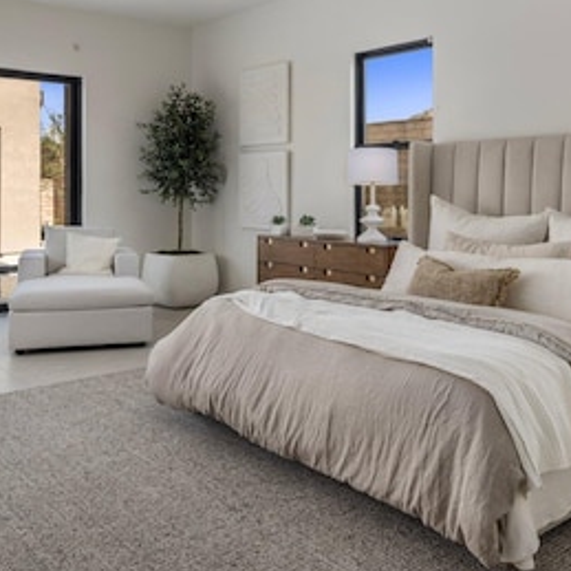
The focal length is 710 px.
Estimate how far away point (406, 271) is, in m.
4.152
